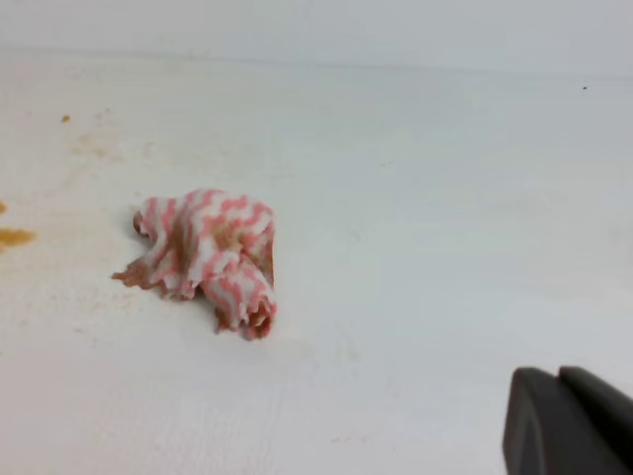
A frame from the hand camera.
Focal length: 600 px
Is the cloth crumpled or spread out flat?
It is crumpled.
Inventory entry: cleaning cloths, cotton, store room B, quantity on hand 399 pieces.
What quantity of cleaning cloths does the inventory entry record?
399 pieces
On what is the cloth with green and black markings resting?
The cloth is pink and white; it rests on a pale surface.
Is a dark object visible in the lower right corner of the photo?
Yes, it is.
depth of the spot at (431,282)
About 38.4 cm
